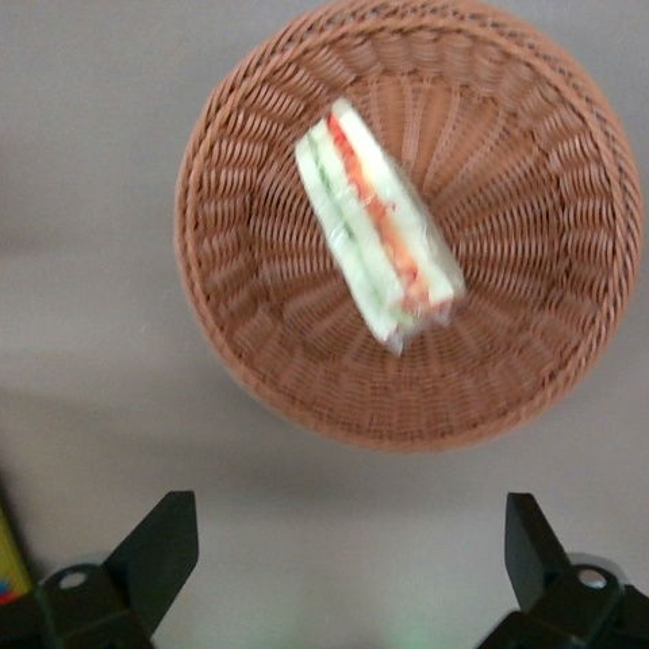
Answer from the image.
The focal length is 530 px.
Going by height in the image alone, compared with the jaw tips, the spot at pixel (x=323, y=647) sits lower.
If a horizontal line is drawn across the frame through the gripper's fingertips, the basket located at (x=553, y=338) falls above it.
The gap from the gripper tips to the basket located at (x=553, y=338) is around 247 millimetres.
